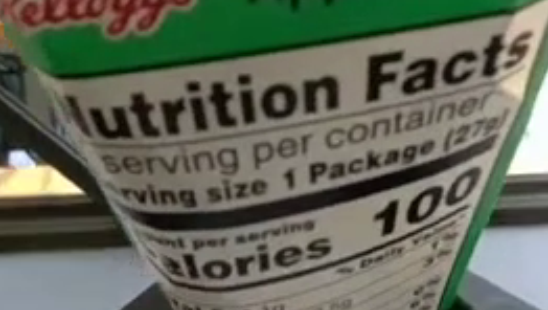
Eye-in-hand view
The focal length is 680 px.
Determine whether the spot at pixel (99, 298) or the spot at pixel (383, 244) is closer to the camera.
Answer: Measured from the camera, the closer of the spot at pixel (99, 298) and the spot at pixel (383, 244) is the spot at pixel (383, 244).
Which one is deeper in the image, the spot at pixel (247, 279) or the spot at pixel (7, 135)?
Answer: Seen from the camera, of the spot at pixel (7, 135) and the spot at pixel (247, 279) the further one is the spot at pixel (7, 135).
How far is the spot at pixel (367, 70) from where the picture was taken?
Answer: The distance between the camera and the spot at pixel (367, 70) comes out to 5.2 cm.
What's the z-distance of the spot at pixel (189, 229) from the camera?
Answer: The camera sees the spot at pixel (189, 229) at a depth of 6.2 cm.
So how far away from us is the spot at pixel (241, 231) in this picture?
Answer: From the lens, the spot at pixel (241, 231) is about 6.3 cm away.
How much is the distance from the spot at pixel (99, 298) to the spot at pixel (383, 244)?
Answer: The segment joining the spot at pixel (99, 298) and the spot at pixel (383, 244) has a length of 47.5 cm.
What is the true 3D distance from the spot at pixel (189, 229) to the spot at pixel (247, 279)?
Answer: The distance of the spot at pixel (189, 229) from the spot at pixel (247, 279) is about 1.0 cm.
